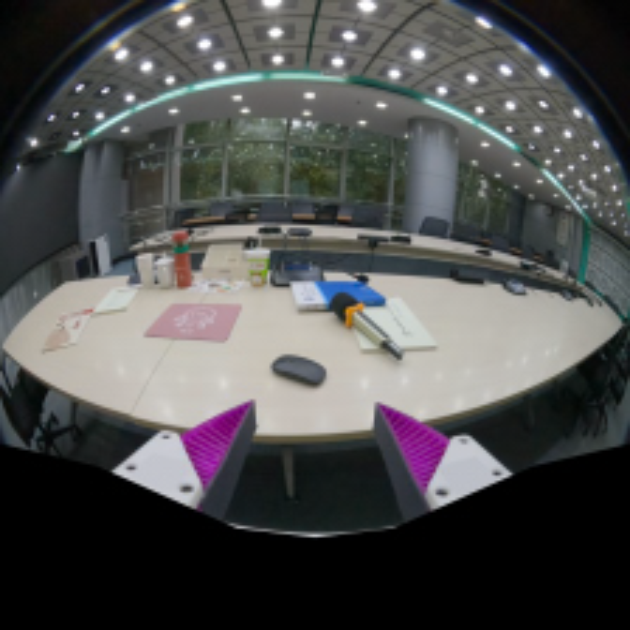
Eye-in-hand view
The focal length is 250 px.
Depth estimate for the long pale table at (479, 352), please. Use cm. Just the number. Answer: 58
